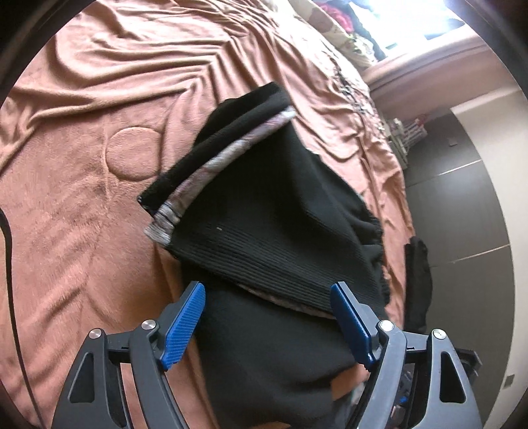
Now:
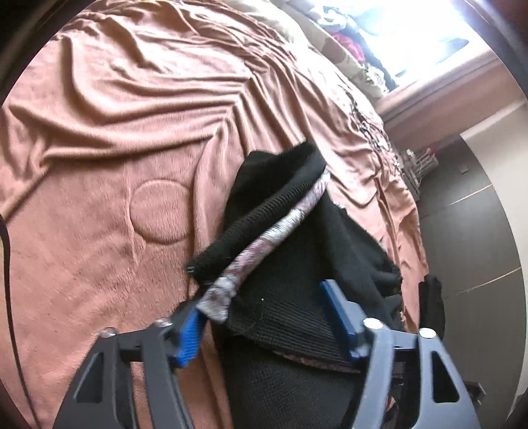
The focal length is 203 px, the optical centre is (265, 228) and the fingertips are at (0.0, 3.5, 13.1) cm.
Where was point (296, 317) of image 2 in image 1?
[259, 249]
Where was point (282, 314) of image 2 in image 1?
[243, 245]
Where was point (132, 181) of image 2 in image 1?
[109, 130]
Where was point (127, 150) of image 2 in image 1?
[105, 103]
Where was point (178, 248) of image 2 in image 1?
[147, 184]
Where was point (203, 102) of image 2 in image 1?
[178, 61]
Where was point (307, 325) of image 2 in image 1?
[270, 258]
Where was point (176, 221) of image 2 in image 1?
[147, 160]
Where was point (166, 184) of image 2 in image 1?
[140, 130]
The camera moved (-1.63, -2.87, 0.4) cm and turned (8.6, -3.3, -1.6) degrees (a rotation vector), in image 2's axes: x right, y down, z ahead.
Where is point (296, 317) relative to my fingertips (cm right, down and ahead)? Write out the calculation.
In image 1: (259, 249)
Lens distortion: too large to triangulate
Depth by eye ~ 11.3 cm
Right of the camera ~ 1.9 cm
Down from the camera ~ 5.3 cm
Offset = (right, down, depth) - fingertips = (1.9, 5.3, 11.3) - (0.0, 3.5, 13.1) = (1.9, 1.8, -1.8) cm
Between the fingers? maybe
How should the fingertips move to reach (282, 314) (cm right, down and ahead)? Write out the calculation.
In image 1: (243, 245)
Lens distortion: too large to triangulate
Depth by eye ~ 11.2 cm
Right of the camera ~ 1.1 cm
Down from the camera ~ 5.1 cm
Offset = (right, down, depth) - fingertips = (1.1, 5.1, 11.2) - (0.0, 3.5, 13.1) = (1.1, 1.6, -1.9) cm
Between the fingers? maybe
